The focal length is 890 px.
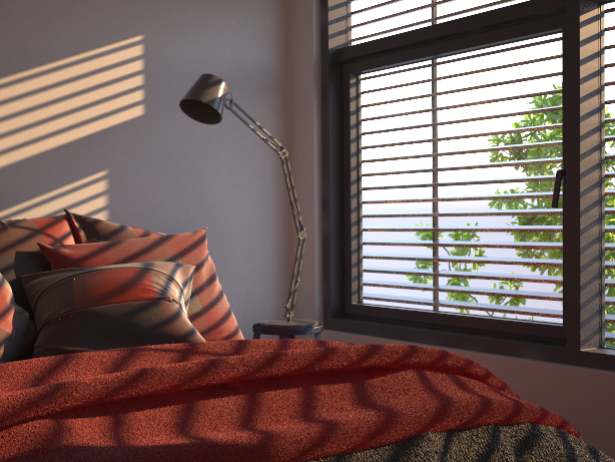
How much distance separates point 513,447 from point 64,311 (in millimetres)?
1530

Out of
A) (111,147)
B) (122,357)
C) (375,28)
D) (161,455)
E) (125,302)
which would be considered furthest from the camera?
(375,28)

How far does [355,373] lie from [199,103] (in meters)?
1.79

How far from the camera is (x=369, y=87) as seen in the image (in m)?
4.51

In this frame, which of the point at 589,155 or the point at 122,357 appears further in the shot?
the point at 589,155

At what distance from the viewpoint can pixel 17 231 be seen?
11.5ft

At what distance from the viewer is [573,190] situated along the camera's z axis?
344 centimetres

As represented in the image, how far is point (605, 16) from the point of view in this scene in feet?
11.4

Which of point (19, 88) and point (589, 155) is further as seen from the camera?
point (19, 88)

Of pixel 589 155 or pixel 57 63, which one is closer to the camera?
pixel 589 155

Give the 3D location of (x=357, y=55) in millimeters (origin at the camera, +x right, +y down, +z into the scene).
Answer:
(246, -879, 4482)

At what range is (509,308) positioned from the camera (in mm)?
3840

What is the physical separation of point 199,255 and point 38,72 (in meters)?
1.11

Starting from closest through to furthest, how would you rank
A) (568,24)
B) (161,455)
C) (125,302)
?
1. (161,455)
2. (125,302)
3. (568,24)

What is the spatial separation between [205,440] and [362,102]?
9.66 feet

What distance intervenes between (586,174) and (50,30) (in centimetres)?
235

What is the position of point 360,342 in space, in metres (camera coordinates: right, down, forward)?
(0.25, 0.54, 4.33)

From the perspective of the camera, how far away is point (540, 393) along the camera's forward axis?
3507mm

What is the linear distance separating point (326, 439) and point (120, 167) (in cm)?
242

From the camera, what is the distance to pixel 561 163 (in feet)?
11.9

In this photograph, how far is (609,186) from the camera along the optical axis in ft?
11.3

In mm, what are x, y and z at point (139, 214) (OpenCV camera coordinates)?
(-797, -76, 4174)

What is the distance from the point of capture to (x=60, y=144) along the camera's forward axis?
12.9 feet
